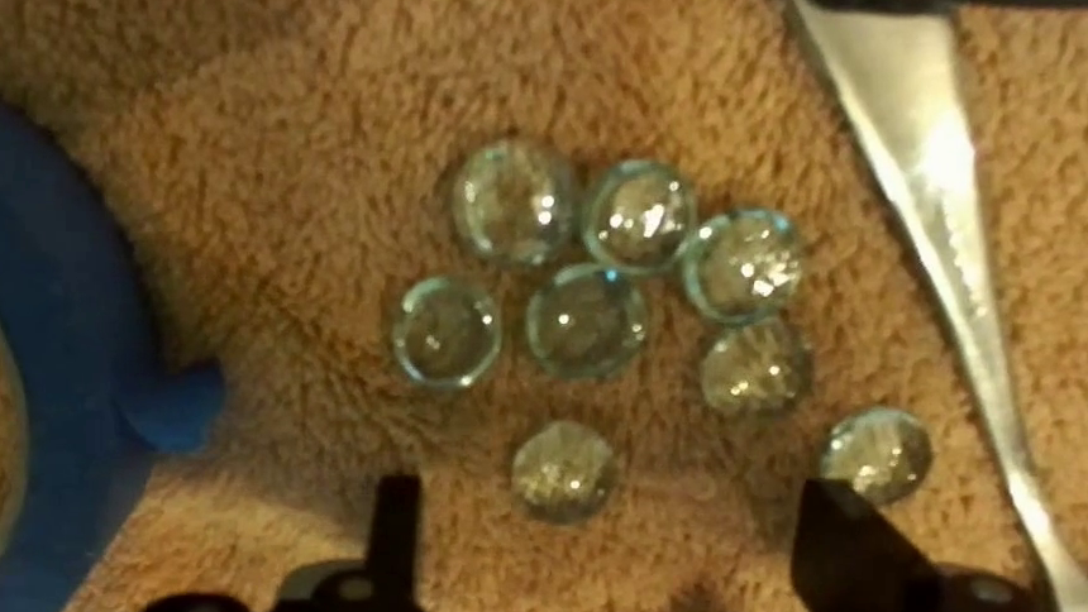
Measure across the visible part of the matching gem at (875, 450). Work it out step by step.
True span: about 1.9 cm
Endpoints: (833, 429), (925, 475)
Span in pixels = sqrt((925 - 833)^2 + (475 - 429)^2) = 103 px
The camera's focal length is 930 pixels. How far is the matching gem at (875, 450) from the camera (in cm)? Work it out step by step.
Depth = focal length * true span / span in pixels = 930 * 1.9 / 103 = 17.2 cm
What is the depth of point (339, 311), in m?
0.15
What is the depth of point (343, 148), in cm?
14.5
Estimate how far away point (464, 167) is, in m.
0.14
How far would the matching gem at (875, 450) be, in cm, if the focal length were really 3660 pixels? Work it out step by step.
Depth = focal length * true span / span in pixels = 3660 * 1.9 / 103 = 67.5 cm
